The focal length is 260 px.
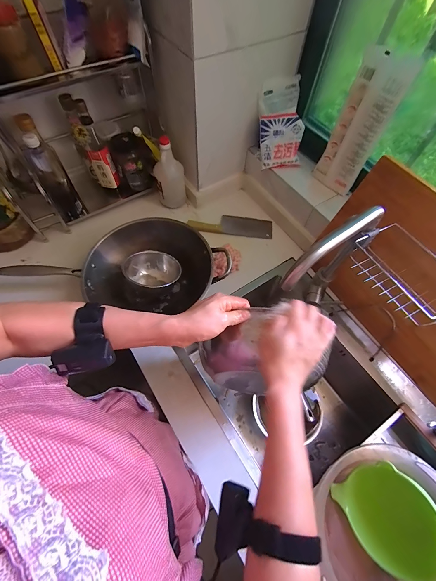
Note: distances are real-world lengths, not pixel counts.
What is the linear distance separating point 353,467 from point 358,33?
42.06 inches

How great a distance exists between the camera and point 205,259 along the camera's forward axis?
2.326ft

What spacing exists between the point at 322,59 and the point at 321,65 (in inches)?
0.52

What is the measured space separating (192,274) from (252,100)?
0.502 m

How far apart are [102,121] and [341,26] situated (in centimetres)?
71.9

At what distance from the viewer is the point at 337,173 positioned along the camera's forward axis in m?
0.708

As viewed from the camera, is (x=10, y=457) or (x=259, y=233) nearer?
(x=10, y=457)

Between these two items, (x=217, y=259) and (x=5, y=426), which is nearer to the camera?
(x=5, y=426)

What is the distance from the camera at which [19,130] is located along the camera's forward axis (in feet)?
2.172

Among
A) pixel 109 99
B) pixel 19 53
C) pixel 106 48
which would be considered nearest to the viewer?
pixel 19 53

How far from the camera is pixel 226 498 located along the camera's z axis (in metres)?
0.327

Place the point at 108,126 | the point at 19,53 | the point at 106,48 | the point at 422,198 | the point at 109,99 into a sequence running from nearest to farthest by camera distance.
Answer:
the point at 422,198 < the point at 19,53 < the point at 106,48 < the point at 109,99 < the point at 108,126

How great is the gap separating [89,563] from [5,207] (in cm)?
80.0

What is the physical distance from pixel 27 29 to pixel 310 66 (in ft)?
2.174

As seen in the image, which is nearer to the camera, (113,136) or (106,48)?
(106,48)

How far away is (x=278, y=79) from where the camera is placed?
679 millimetres

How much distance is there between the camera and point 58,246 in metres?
0.798

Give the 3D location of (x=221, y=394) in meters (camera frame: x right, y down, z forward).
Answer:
(0.011, 0.323, 0.792)

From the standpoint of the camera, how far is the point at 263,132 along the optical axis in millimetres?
718

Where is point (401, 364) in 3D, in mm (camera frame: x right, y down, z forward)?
(439, 177, 612)

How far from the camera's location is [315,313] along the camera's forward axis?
0.401 m

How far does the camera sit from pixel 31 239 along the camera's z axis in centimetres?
77.5

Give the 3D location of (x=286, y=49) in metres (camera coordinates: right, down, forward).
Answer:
(0.171, -0.603, 0.638)
